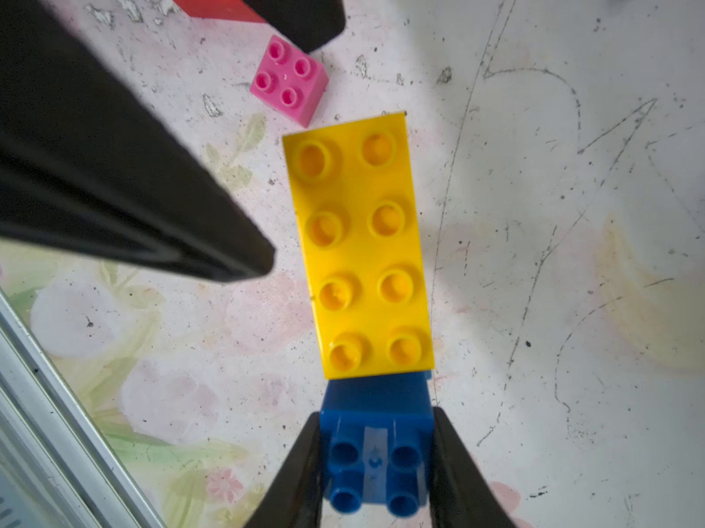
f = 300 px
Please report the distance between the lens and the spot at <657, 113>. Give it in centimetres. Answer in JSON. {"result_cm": 16}
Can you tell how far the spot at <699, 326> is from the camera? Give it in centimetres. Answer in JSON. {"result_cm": 18}
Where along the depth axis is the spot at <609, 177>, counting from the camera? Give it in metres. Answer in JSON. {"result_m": 0.17}
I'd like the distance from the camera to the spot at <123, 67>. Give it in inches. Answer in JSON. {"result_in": 8}
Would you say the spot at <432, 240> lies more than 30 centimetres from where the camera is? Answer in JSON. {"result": false}
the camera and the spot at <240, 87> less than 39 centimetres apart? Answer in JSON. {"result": true}
